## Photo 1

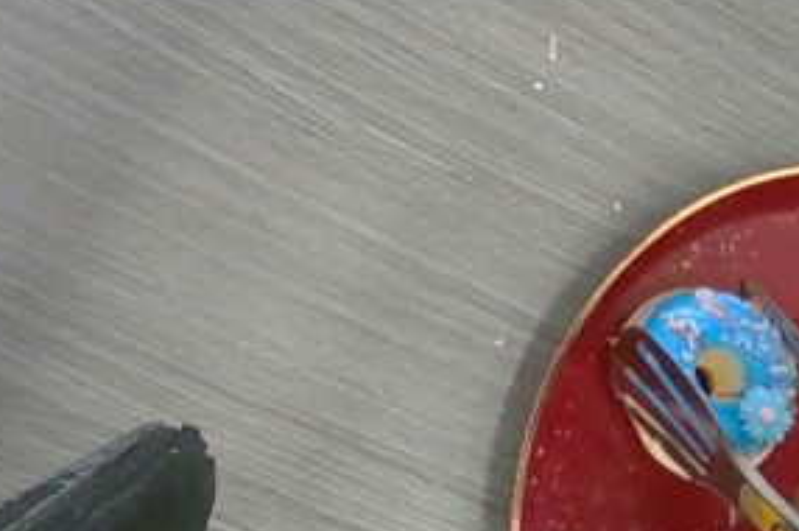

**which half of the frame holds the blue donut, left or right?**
right

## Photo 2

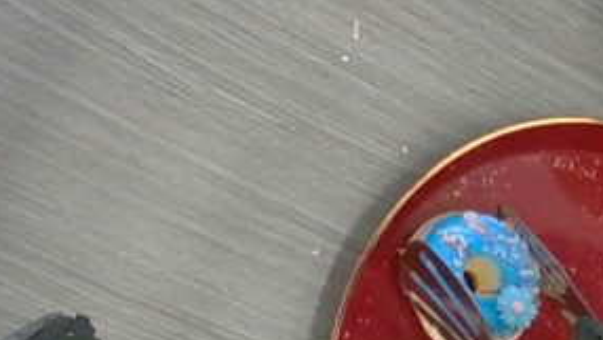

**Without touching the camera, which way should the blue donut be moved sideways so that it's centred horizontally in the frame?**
left

